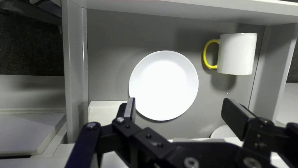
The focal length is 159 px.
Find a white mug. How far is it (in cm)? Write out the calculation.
Pixel: (236, 55)
Opposite edges: (229, 33), (229, 74)
Size in pixels = 74 - 33 = 41 px
Actual size ~ 9.7 cm
Distance = focal length * actual size / size in pixels = 159 * 9.7 / 41 = 37.6 cm
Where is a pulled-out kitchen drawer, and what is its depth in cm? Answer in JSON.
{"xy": [75, 58], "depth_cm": 34.6}
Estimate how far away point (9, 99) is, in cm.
51.6
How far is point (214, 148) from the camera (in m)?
0.08
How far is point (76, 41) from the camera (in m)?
0.35
